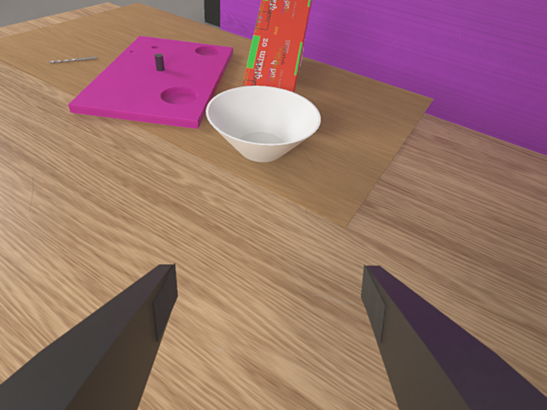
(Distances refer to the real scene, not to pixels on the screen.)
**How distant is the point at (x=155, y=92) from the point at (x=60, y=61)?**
7 inches

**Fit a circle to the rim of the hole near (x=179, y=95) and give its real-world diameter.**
2 inches

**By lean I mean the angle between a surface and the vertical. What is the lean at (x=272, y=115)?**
37°

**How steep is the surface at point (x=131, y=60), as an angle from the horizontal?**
0°

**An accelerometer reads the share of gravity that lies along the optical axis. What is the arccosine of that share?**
47°

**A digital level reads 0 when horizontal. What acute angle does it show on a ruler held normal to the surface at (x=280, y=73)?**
55°

